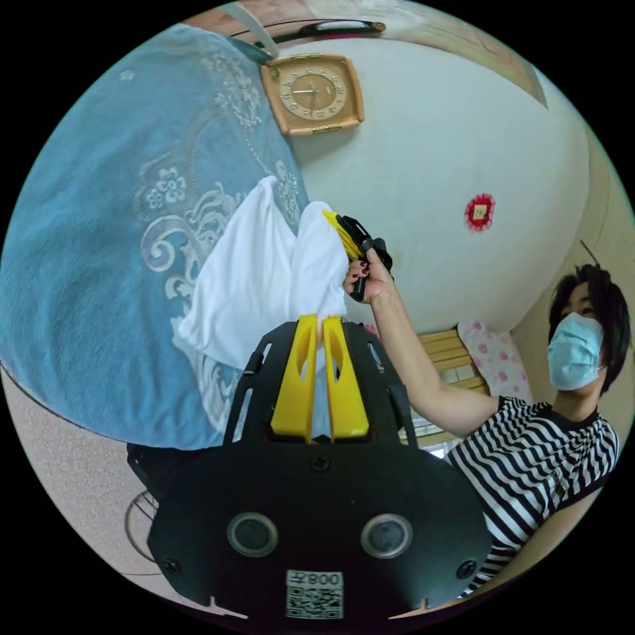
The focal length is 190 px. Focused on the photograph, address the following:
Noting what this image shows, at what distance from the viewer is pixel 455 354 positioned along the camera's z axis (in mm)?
2086

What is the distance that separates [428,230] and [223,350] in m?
1.500

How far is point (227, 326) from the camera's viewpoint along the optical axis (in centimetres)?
22.0

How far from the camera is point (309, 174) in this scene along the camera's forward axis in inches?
34.05

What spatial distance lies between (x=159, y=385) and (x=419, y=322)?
248.7cm

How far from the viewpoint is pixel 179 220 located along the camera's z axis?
159mm

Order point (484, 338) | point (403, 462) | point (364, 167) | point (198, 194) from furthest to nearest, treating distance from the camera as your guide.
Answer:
point (484, 338) → point (364, 167) → point (198, 194) → point (403, 462)

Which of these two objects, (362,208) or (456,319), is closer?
(362,208)

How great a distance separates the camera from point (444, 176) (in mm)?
791

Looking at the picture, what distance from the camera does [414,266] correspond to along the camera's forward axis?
145.0cm

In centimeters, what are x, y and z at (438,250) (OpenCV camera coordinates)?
(97.8, -59.7, 128.3)

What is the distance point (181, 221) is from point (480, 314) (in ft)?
9.997

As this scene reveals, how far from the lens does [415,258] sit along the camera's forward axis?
4.525 ft

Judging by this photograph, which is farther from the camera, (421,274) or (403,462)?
(421,274)

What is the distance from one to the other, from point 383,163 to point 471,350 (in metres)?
2.448

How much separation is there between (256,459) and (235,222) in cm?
32.4

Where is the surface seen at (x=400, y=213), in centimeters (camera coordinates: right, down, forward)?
(54.1, -74.0, 106.1)

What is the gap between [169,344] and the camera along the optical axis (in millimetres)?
139

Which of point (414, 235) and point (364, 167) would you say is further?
point (414, 235)

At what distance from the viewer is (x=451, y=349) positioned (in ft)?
7.004

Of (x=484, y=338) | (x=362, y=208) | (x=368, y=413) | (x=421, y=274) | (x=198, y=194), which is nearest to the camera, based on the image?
(x=368, y=413)

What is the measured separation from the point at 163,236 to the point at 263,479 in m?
0.225

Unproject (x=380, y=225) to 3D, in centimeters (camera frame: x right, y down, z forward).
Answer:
(41.7, -67.7, 114.8)
